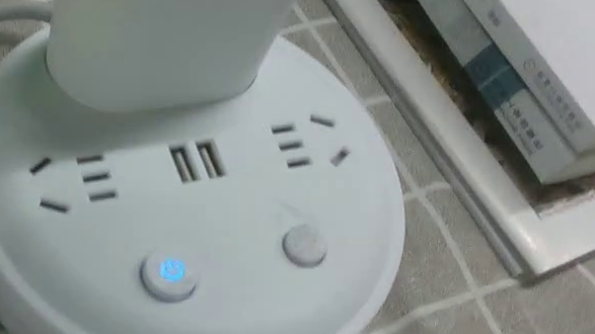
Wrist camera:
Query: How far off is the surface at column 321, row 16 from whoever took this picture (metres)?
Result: 0.364 metres.
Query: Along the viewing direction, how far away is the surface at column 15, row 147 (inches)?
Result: Around 10.1 inches.
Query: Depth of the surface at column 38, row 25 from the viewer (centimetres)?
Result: The camera is 31.9 centimetres from the surface at column 38, row 25.
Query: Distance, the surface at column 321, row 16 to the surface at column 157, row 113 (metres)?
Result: Close to 0.109 metres.
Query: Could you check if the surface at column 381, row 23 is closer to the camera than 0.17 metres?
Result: no
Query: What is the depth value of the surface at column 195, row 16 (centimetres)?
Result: I'd estimate 24.6 centimetres.
